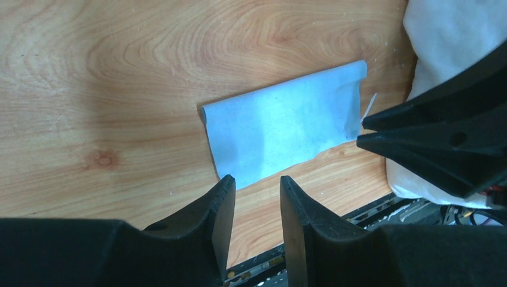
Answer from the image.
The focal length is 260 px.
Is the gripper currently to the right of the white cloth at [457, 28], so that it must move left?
No
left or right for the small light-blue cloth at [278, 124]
right
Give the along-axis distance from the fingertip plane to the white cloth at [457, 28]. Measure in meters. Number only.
0.116
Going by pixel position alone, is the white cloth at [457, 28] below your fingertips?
No
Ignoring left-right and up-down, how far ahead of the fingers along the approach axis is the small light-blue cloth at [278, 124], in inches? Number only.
2.0
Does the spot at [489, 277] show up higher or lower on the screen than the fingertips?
Lower
